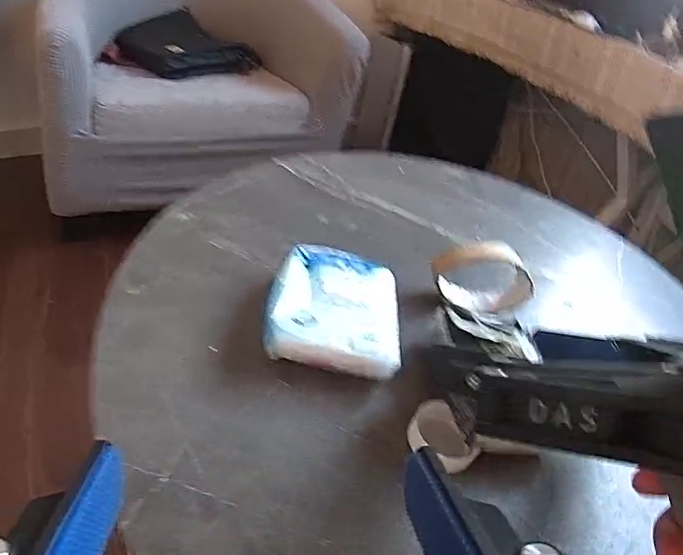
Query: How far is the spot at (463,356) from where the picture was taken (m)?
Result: Close to 0.195 m.
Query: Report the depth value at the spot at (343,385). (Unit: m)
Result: 0.219 m, roughly.
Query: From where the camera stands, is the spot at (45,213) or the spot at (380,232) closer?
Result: Looks like the spot at (380,232).
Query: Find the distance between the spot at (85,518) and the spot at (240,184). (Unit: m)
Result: Around 0.294 m.
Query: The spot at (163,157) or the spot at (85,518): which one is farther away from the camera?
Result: The spot at (163,157) sits farther back.
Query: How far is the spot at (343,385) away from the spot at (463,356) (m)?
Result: Approximately 0.056 m.
